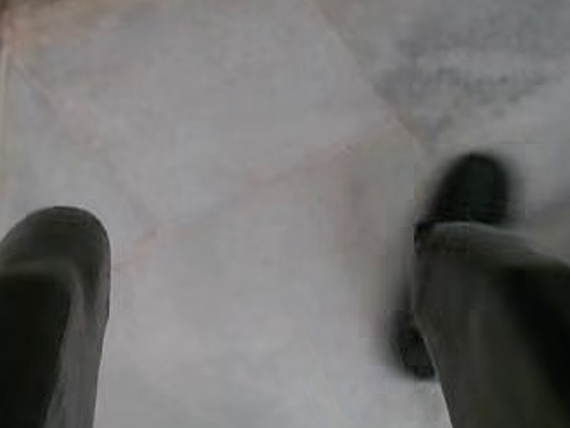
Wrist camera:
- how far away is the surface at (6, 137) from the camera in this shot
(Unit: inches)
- 25.1 in.
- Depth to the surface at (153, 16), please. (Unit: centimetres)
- 61.9 cm.
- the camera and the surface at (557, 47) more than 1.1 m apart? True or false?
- False.
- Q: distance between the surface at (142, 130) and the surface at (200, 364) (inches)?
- 8.8 in.
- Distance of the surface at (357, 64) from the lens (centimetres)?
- 62.0 cm.
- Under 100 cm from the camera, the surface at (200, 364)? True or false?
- True.
